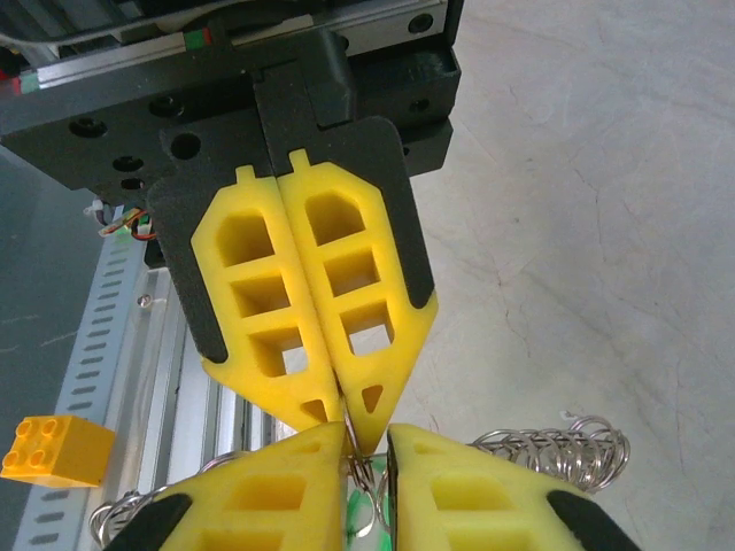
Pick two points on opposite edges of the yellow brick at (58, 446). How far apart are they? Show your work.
Physical size ≈ 4.0 cm
Opposite edges: (51, 486), (65, 416)
Apparent size = √((65 - 51)² + (486 - 416)²) = 71 px
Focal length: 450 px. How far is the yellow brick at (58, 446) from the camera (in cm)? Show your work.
Depth = focal length × physical size / apparent size = 450 × 4.0 / 71 = 25.4 cm
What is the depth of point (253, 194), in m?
0.089
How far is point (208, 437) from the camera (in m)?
0.271
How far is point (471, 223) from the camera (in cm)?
32.2
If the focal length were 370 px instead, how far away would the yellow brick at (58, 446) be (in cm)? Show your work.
Depth = focal length × physical size / apparent size = 370 × 4.0 / 71 = 20.8 cm
